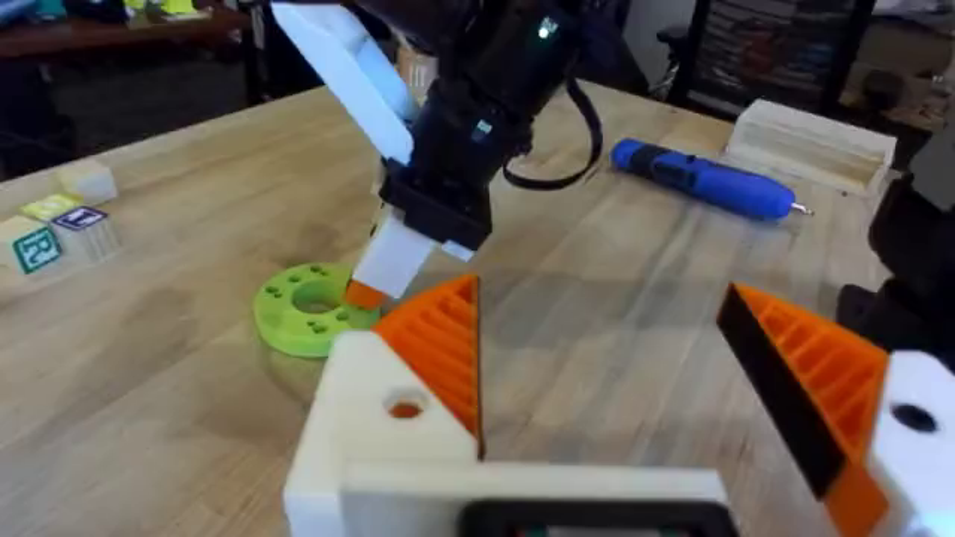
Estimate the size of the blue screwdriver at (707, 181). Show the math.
Physical span: about 24.6 cm
Opposite edges: (610, 154), (812, 212)
Apparent span = sqrt((812 - 610)^2 + (212 - 154)^2) = 210 px
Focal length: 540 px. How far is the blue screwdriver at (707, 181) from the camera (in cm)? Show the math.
Depth = focal length * physical span / apparent span = 540 * 24.6 / 210 = 63.3 cm
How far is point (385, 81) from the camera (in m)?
0.303
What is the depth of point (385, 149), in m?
0.295
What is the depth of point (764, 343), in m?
0.142
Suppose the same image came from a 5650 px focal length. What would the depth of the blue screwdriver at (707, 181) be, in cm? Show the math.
Depth = focal length * physical span / apparent span = 5650 * 24.6 / 210 = 661.9 cm
